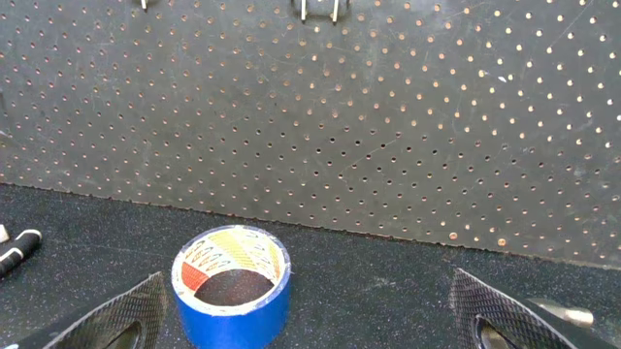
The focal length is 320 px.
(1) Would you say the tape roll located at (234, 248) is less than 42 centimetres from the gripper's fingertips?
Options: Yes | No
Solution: Yes
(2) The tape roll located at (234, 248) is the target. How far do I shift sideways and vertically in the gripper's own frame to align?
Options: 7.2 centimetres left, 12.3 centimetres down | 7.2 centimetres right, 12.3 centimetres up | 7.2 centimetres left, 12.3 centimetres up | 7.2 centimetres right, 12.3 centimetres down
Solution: 7.2 centimetres left, 12.3 centimetres down
